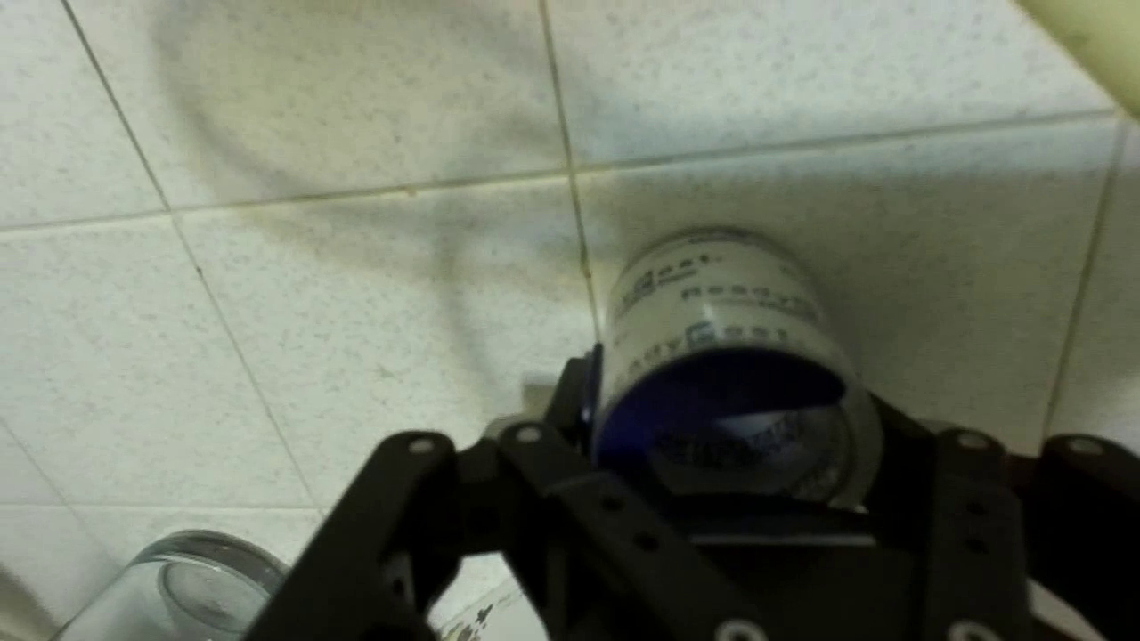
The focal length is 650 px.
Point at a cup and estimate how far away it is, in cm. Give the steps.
Pixel: (711, 304)
Opposite edges: (604, 353), (856, 373)
Apparent size = sqrt((856 - 604)^2 + (373 - 353)^2) = 253 px
Real size: about 4.8 cm
Distance from the camera = focal length * real size / apparent size = 650 * 4.8 / 253 = 12.3 cm
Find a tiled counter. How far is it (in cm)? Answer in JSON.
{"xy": [355, 339], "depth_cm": 18.3}
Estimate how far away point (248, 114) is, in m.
0.153
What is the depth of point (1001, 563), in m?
0.082
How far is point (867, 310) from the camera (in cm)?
15.4
